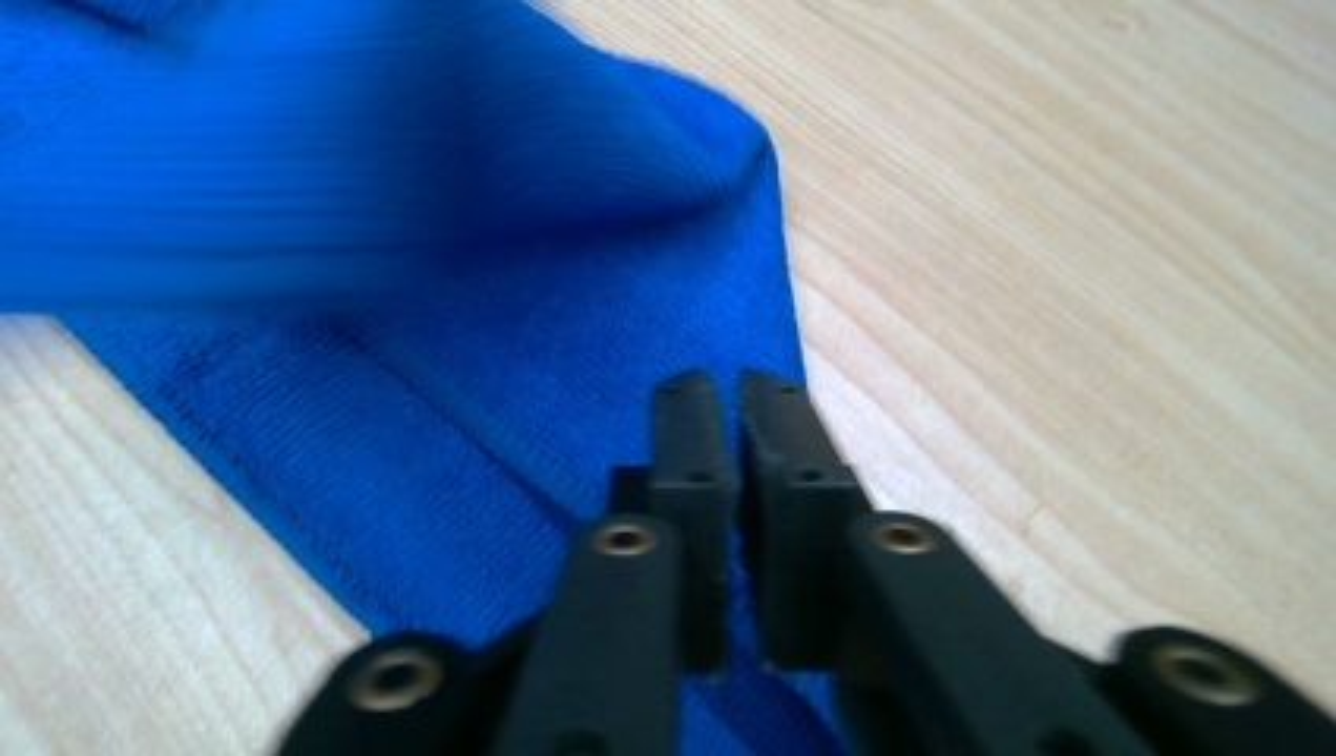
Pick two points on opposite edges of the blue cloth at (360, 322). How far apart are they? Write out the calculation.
Real size ≈ 14.6 cm
Endpoints: (67, 322), (792, 322)
Size in pixels = 792 − 67 = 725 px
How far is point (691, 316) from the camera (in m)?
0.153
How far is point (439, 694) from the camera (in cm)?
5.4
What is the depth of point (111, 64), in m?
0.168
